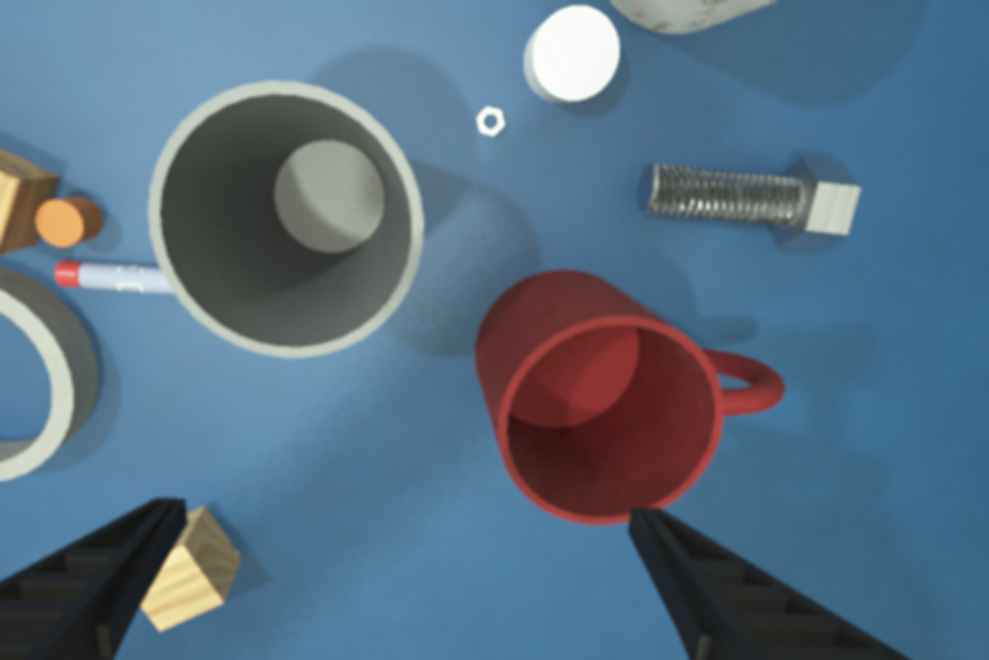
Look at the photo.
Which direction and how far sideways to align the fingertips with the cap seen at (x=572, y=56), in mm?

The lateral offset of the cap seen at (x=572, y=56) from the gripper fingertips is 58 millimetres right.

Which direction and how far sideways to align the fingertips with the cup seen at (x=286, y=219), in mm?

The lateral offset of the cup seen at (x=286, y=219) from the gripper fingertips is 54 millimetres left.

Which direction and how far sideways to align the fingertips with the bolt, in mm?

The lateral offset of the bolt from the gripper fingertips is 146 millimetres right.

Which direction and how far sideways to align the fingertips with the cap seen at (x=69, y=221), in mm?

The lateral offset of the cap seen at (x=69, y=221) from the gripper fingertips is 136 millimetres left.

